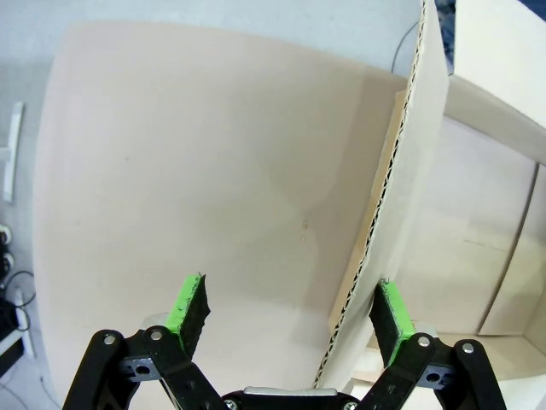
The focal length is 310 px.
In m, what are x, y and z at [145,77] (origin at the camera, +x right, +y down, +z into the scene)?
(-0.129, -0.134, 0.276)

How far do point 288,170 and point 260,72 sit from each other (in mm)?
100

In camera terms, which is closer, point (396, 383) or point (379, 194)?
point (396, 383)

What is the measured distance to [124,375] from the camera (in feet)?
0.28

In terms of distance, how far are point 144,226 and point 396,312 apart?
0.27 m

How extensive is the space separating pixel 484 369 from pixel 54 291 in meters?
0.43

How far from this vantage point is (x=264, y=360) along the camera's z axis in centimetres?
33.5

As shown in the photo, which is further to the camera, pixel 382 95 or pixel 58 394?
pixel 58 394

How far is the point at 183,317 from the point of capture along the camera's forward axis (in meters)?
0.10

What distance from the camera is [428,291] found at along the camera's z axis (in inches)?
12.46

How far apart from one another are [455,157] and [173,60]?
0.31m

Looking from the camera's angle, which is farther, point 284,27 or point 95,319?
point 95,319

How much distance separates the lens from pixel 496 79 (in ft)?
0.58

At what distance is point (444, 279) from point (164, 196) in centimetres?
32.2

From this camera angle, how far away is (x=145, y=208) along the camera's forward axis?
301 mm

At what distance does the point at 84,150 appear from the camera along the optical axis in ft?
0.95

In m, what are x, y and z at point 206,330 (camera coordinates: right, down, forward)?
(-0.075, 0.136, 0.327)

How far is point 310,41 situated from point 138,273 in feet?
1.00

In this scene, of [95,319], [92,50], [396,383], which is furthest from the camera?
[95,319]

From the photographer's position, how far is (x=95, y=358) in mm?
78

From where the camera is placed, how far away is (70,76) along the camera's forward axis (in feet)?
0.89

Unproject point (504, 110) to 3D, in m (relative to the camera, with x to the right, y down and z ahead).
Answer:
(0.186, -0.079, 0.189)

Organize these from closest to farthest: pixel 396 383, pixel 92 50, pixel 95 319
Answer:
pixel 396 383
pixel 92 50
pixel 95 319
